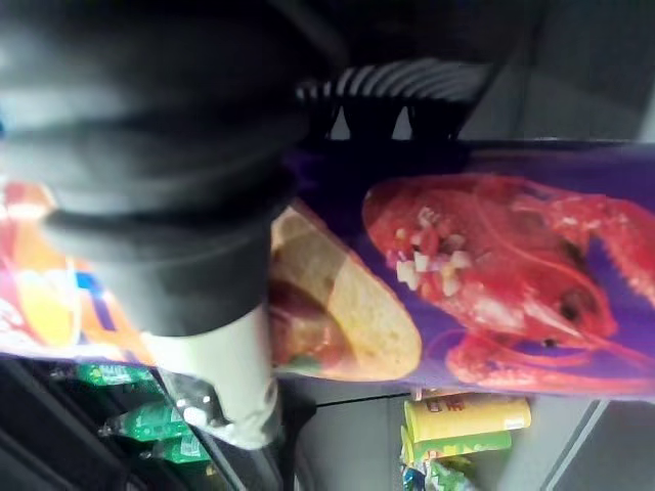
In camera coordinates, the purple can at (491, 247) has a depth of 2.8 inches.
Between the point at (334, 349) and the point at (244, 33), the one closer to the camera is the point at (244, 33).
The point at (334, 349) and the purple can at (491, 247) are 1.8 inches apart.
